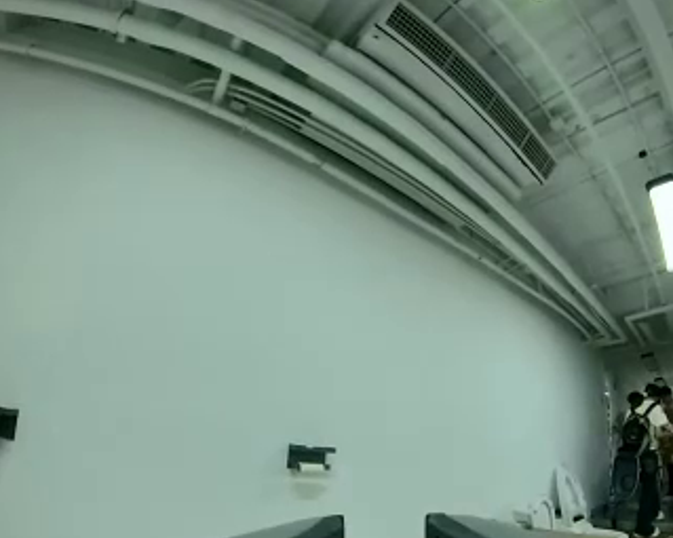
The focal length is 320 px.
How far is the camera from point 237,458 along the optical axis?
104.9 centimetres

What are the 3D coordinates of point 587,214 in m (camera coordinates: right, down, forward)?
(1.956, -0.560, 2.162)

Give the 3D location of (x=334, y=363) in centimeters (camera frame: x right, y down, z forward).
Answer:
(-1.6, 42.9, 141.7)

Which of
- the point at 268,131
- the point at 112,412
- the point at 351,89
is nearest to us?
the point at 112,412

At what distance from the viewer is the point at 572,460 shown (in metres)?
2.286

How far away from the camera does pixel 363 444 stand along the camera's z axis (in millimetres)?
1312

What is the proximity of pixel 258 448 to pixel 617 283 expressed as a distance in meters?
3.821

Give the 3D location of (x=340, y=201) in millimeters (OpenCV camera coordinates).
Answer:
(20, -376, 1835)

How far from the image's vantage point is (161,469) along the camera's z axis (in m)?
0.916

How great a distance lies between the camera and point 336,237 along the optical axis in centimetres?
171.9

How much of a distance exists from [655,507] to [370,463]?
3.409m

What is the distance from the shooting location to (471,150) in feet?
5.563

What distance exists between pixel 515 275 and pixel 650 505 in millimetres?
2911

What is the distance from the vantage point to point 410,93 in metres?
1.519

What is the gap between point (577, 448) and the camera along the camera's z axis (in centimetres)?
242.0

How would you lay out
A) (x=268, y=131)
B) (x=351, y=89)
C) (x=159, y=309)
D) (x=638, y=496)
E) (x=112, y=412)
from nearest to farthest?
(x=112, y=412) → (x=159, y=309) → (x=351, y=89) → (x=268, y=131) → (x=638, y=496)

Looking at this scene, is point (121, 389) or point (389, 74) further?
point (389, 74)

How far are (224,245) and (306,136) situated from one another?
822mm

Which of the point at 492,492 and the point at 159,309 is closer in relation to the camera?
the point at 159,309

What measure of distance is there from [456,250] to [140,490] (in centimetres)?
229.2

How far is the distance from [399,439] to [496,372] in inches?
41.87

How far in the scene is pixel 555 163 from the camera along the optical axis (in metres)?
1.702

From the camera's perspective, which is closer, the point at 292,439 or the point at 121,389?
the point at 121,389
